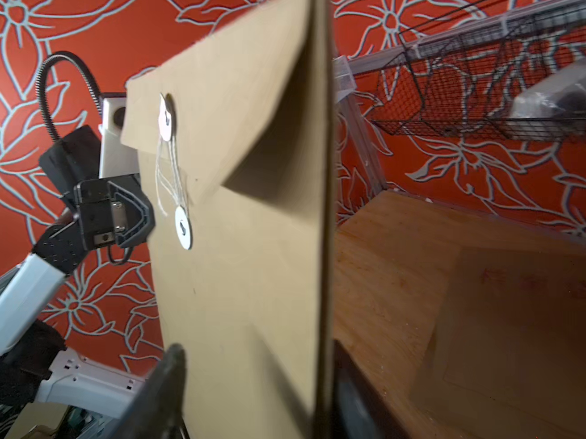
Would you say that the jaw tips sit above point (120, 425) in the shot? Yes.
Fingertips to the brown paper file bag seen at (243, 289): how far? Roughly 2.0 centimeters.
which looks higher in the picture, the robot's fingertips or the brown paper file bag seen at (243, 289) The brown paper file bag seen at (243, 289).
